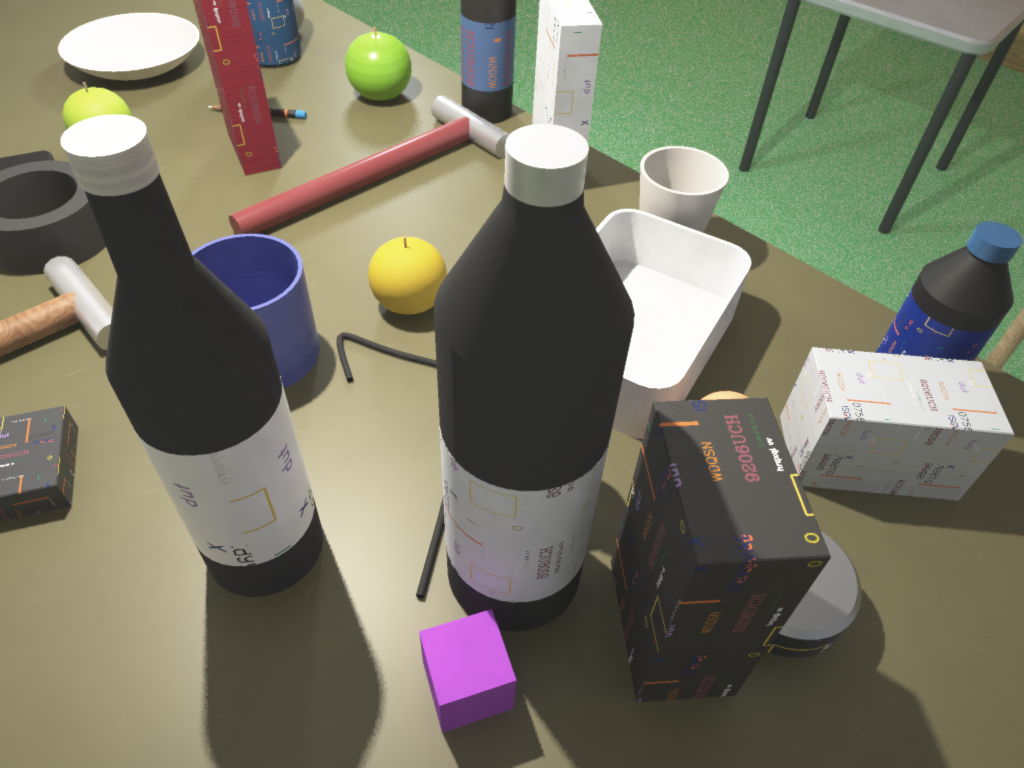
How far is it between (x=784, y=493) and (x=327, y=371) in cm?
38.7

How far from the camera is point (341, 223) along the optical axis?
29.57 inches

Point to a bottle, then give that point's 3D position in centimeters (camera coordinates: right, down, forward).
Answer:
[528,386], at (0.7, 0.1, 30.7)

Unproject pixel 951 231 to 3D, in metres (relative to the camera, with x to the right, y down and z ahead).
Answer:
(1.058, -0.367, 1.835)

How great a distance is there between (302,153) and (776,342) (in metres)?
0.535

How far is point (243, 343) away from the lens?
14.14 inches

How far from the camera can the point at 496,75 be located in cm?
84.7

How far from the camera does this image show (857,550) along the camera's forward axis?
20.66 inches

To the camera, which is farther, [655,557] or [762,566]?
[655,557]

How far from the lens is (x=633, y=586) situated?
447 mm

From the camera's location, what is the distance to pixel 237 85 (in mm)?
732

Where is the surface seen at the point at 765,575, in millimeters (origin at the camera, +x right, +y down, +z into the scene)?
(113, 85, 340)

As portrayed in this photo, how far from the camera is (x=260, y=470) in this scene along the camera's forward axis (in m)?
0.404

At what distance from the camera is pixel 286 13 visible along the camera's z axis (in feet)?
3.033

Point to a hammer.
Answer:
[60, 310]

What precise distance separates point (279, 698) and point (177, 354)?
0.733ft

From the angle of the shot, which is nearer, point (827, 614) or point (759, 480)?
point (759, 480)

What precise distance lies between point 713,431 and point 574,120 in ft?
1.516

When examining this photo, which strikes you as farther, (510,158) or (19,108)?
(19,108)
